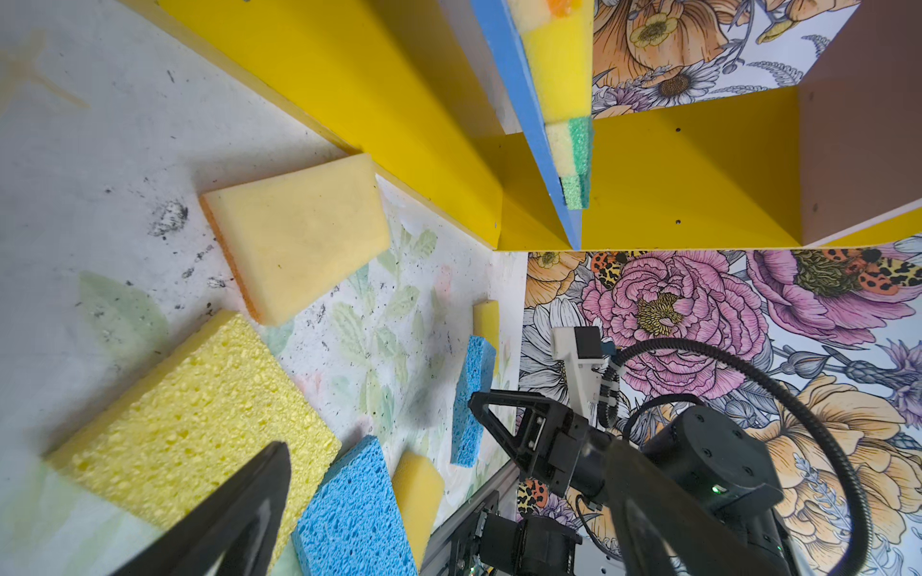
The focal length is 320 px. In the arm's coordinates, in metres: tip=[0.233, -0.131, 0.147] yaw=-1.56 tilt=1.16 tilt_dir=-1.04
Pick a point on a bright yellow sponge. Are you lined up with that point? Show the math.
Bright yellow sponge: at (216, 402)
Going straight down, the gripper lands at: (203, 397)
Error right in the picture ~ 0.005 m
Error up in the picture ~ -0.004 m
Picture right, in the arm's axes = (cos(yaw), sin(yaw)) = (cos(-1.56), sin(-1.56)) = (0.011, -1.000)
Picture up, in the arm's axes = (-sin(yaw), cos(yaw)) = (1.000, 0.011)
Move = error right * picture right + error up * picture up = 0.005 * (0.011, -1.000) + (-0.004) * (1.000, 0.011) = (-0.004, -0.005) m
New position = tip + move = (0.233, -0.131) + (-0.004, -0.005) = (0.229, -0.136) m
Distance to move = sqrt((-0.004)**2 + (-0.005)**2) = 0.006 m
Lined up (within 0.02 m)? 0.006 < 0.02, so yes
